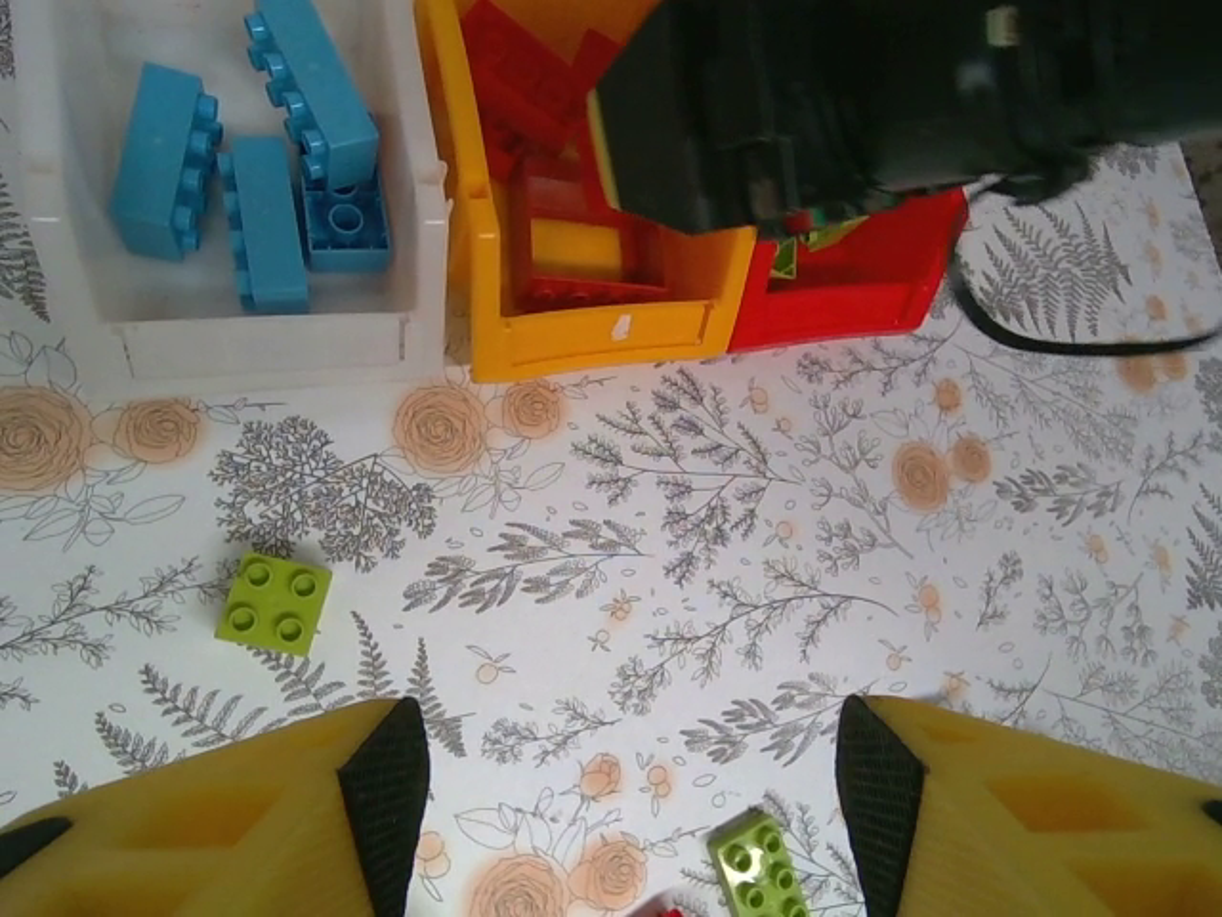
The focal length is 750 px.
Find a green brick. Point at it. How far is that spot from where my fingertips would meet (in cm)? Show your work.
Where the fingertips would meet: at (631, 732), depth ~ 9.4 cm
Green brick: at (273, 606), depth ~ 26.4 cm
Ahead = object depth - fingertip depth = 26.4 - 9.4 = 17.0 cm
Right of the fingertips ~ -12.4 cm
Down from the fingertips ~ 1.8 cm
Distance = sqrt(ahead**2 + right**2 + down**2) = sqrt(17.0**2 + (-12.4)**2 + 1.8**2) = 21.1 cm
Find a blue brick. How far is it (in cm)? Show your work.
Location: (159, 195)
Opposite edges: (148, 254), (184, 72)
Size in the image = sqrt((184 - 148)**2 + (254 - 72)**2) = 186 px
True size ~ 6.9 cm
Distance from the camera = focal length * true size / size in the image = 750 * 6.9 / 186 = 27.8 cm
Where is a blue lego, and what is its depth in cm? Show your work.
Location: (273, 285)
Opposite edges: (230, 231), (296, 221)
Size in the image = sqrt((296 - 230)**2 + (231 - 221)**2) = 67 px
True size ~ 2.4 cm
Distance from the camera = focal length * true size / size in the image = 750 * 2.4 / 67 = 26.9 cm
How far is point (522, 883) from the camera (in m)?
0.29
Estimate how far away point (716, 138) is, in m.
0.18
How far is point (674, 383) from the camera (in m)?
0.37
